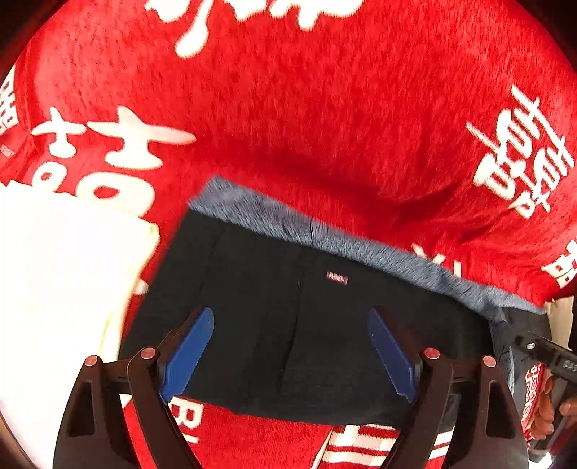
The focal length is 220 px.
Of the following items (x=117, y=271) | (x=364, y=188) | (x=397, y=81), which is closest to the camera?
(x=397, y=81)

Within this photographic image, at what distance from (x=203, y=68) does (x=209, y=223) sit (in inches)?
5.92

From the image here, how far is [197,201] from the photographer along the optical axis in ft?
0.66

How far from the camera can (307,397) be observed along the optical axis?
0.16 m

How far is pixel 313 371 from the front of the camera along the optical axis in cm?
16.9

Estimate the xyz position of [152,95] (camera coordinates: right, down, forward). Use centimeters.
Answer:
(-14.8, -16.1, 16.4)

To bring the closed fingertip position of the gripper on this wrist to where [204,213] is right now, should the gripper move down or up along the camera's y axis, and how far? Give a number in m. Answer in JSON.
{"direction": "up", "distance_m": 0.065}

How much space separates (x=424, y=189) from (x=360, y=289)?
133 mm

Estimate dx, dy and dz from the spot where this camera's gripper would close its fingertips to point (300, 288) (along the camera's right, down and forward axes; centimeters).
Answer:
(1.0, 0.5, 7.1)

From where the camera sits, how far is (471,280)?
10.32 inches

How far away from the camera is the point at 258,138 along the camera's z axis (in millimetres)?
208

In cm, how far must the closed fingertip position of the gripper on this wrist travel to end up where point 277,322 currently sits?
6.4

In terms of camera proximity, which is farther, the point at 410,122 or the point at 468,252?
the point at 468,252

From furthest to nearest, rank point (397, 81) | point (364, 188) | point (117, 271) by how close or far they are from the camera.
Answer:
point (364, 188) > point (117, 271) > point (397, 81)

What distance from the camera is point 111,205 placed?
0.633 ft

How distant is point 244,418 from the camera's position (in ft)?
0.47

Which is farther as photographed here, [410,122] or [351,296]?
[351,296]

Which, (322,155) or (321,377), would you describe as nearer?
(321,377)

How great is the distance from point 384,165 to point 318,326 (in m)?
0.17

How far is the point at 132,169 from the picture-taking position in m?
0.22

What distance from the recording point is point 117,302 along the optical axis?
0.16 m

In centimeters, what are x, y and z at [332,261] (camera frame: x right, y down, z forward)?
(4.3, 1.7, 21.8)

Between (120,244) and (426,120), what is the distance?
1.044 ft

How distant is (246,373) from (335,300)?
0.11m

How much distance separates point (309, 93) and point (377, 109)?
0.196 ft

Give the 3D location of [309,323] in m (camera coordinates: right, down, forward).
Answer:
(0.018, 0.071, 0.189)

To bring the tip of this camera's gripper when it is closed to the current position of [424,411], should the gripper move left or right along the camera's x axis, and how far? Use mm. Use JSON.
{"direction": "right", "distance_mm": 40}
